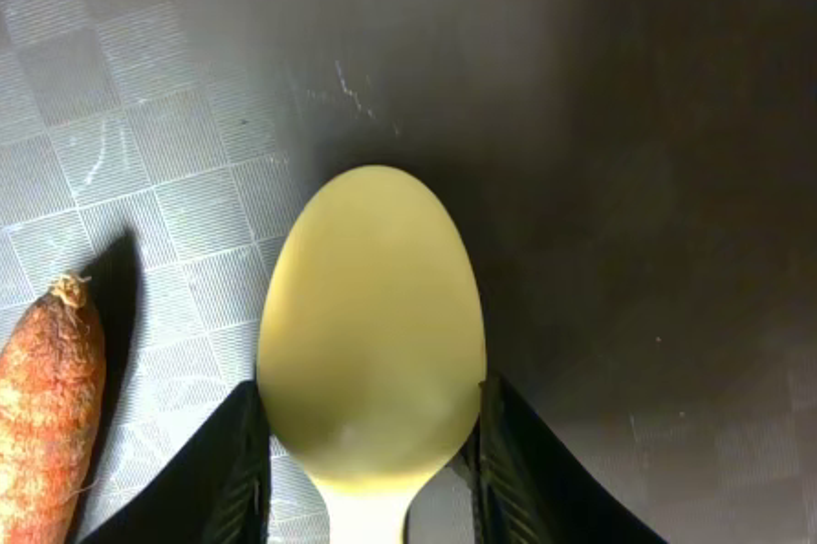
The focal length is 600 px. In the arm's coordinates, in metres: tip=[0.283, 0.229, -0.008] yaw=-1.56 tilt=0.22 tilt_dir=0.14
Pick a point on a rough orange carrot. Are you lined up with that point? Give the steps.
Rough orange carrot: pixel (24, 422)
Spot straight below the gripper: (356, 429)
Gap right in the picture ~ -0.045 m
Gap up in the picture ~ 0.009 m
Picture right, in the arm's axes = (cos(yaw), sin(yaw)) = (cos(-1.56), sin(-1.56)) = (0.011, -1.000)
Picture up, in the arm's axes = (-sin(yaw), cos(yaw)) = (1.000, 0.011)
Move = gap right * picture right + gap up * picture up = -0.045 * (0.011, -1.000) + 0.009 * (1.000, 0.011) = (0.009, 0.045) m
Goal = tip + move = (0.283, 0.229) + (0.009, 0.045) = (0.292, 0.274) m
Distance to move = sqrt(0.009**2 + 0.045**2) = 0.046 m
Lined up (within 0.02 m)? 0.046 >= 0.02, so no
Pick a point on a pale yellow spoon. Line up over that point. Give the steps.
Pale yellow spoon: pixel (370, 325)
Spot straight below the gripper: (356, 429)
Gap right in the picture ~ 0.002 m
Gap up in the picture ~ 0.021 m
Picture right, in the arm's axes = (cos(yaw), sin(yaw)) = (cos(-1.56), sin(-1.56)) = (0.011, -1.000)
Picture up, in the arm's axes = (-sin(yaw), cos(yaw)) = (1.000, 0.011)
Move = gap right * picture right + gap up * picture up = 0.002 * (0.011, -1.000) + 0.021 * (1.000, 0.011) = (0.021, -0.002) m
Goal = tip + move = (0.283, 0.229) + (0.021, -0.002) = (0.304, 0.227) m
Distance to move = sqrt(0.021**2 + (-0.002)**2) = 0.021 m
Lined up to begin with (within 0.02 m)? 0.021 >= 0.02, so no
